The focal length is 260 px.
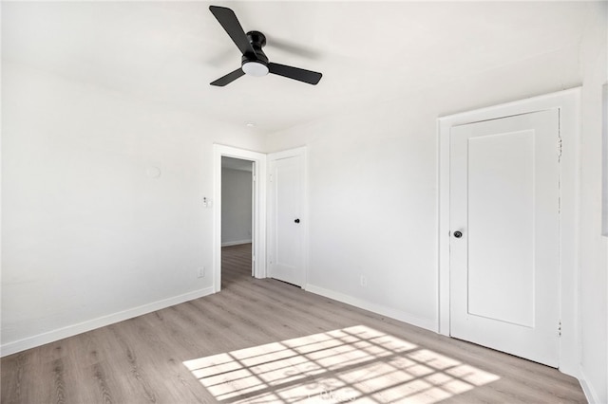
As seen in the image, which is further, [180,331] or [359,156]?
[359,156]

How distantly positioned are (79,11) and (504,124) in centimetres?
329

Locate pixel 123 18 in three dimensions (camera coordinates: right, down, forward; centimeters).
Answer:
(-120, -122, 171)

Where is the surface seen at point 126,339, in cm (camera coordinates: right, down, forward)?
(-166, 130, 243)

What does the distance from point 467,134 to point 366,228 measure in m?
1.45

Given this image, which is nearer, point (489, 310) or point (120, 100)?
point (489, 310)

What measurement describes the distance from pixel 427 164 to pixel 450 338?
1716 millimetres

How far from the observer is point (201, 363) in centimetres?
208

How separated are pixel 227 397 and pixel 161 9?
8.35 ft

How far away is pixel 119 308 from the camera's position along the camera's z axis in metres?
2.83

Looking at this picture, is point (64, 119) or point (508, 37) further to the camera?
point (64, 119)

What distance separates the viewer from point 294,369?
2014 millimetres

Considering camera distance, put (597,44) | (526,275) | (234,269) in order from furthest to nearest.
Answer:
(234,269)
(526,275)
(597,44)

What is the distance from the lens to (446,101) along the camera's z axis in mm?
2592

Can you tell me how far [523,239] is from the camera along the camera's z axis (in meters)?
2.15

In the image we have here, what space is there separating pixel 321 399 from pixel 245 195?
737 centimetres

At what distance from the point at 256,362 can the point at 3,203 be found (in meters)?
2.49

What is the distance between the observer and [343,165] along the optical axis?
345cm

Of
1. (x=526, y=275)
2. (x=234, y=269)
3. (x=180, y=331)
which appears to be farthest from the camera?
(x=234, y=269)

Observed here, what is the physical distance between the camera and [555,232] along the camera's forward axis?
2.03 m

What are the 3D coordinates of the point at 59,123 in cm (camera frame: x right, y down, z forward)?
(-233, -75, 246)

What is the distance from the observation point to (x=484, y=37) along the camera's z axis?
1.89 metres

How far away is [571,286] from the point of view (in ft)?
6.41
